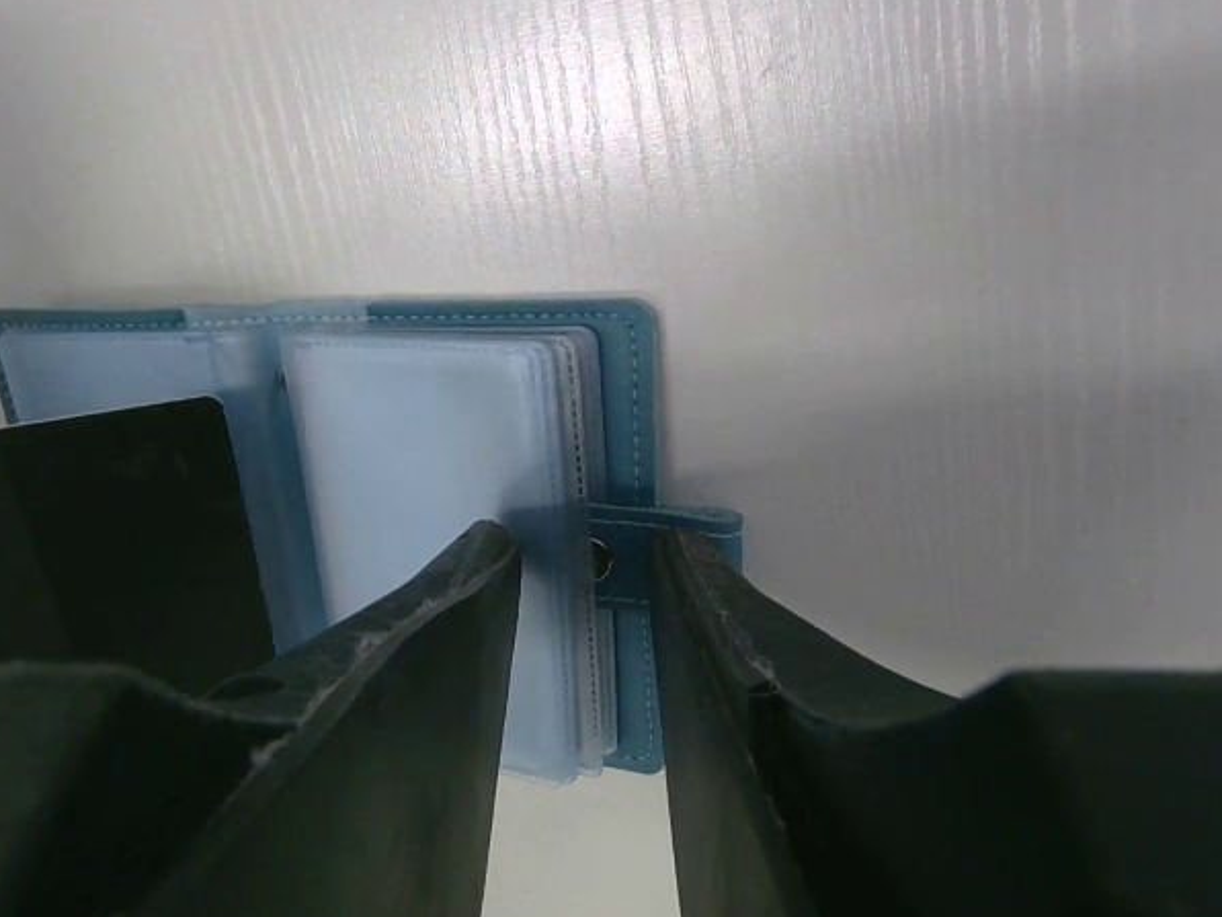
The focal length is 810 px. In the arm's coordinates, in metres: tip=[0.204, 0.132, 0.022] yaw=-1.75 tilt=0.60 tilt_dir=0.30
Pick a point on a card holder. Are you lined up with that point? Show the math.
Card holder: at (60, 364)
Going straight down, the gripper lands at: (586, 536)
Error right in the picture ≈ -0.120 m
Error up in the picture ≈ 0.024 m
Picture right, in the arm's axes = (cos(yaw), sin(yaw)) = (cos(-1.75), sin(-1.75)) = (-0.178, -0.984)
Picture up, in the arm's axes = (-sin(yaw), cos(yaw)) = (0.984, -0.178)
Move = error right · picture right + error up · picture up = -0.120 · (-0.178, -0.984) + 0.024 · (0.984, -0.178) = (0.045, 0.114) m
Goal = tip + move = (0.204, 0.132) + (0.045, 0.114) = (0.249, 0.246) m
Length of the move = √(0.045² + 0.114²) = 0.123 m
Lined up (within 0.02 m)? 0.123 ≥ 0.02, so no
